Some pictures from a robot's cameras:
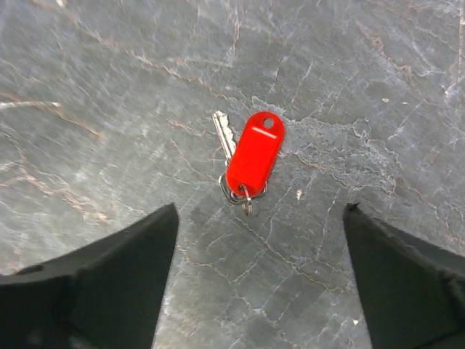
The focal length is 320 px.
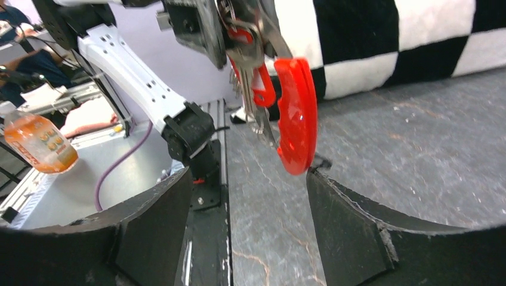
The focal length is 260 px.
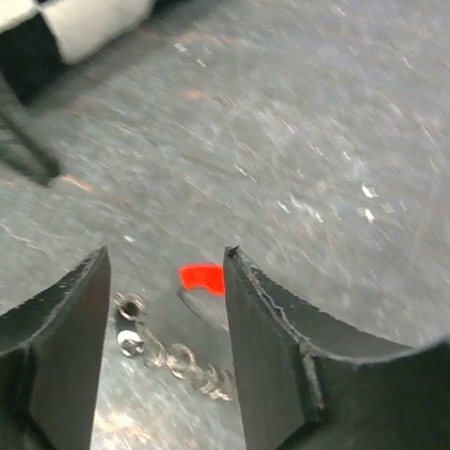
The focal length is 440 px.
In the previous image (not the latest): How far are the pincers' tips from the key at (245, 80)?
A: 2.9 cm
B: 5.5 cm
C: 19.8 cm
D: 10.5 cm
B

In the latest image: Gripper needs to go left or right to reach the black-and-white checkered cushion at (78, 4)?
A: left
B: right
A

